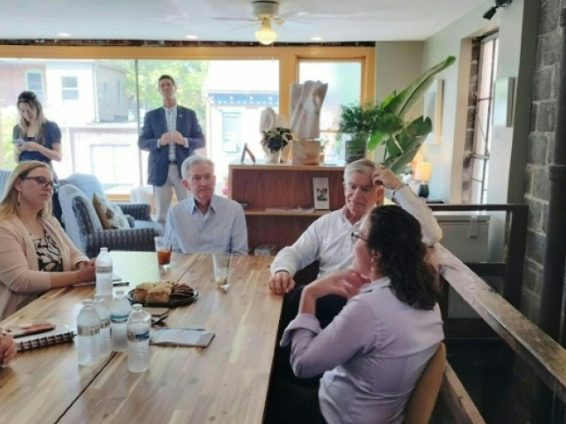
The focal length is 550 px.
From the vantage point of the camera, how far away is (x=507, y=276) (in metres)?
3.03

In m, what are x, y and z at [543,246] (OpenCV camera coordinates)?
(1.35, 0.18, 2.82)

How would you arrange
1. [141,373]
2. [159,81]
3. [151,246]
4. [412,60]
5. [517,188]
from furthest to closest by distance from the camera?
[412,60] → [159,81] → [151,246] → [517,188] → [141,373]

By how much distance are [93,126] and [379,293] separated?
23.5ft

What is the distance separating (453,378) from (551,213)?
928mm

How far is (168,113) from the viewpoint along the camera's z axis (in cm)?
527

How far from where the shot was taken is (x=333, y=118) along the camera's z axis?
7319mm

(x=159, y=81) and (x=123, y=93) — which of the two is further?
(x=123, y=93)

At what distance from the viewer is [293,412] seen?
1.77m

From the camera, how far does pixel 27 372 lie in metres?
1.55

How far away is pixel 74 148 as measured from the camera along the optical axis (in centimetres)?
800

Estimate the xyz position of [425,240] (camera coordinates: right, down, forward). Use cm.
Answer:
(69, 14, 264)

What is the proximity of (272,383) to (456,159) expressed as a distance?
12.7 ft

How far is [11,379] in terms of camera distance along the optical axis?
151 cm

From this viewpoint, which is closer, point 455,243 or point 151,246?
point 455,243

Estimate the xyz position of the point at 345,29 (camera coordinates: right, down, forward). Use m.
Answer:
(0.69, -2.00, 6.04)

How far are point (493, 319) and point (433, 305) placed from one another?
185 mm

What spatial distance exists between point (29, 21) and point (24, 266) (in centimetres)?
450

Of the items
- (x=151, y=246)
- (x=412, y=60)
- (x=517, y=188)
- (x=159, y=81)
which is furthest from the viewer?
(x=412, y=60)

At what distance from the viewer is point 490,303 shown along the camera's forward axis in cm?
170

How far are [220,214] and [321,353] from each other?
1.71 m

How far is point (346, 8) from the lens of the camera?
488 centimetres

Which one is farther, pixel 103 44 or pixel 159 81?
pixel 103 44
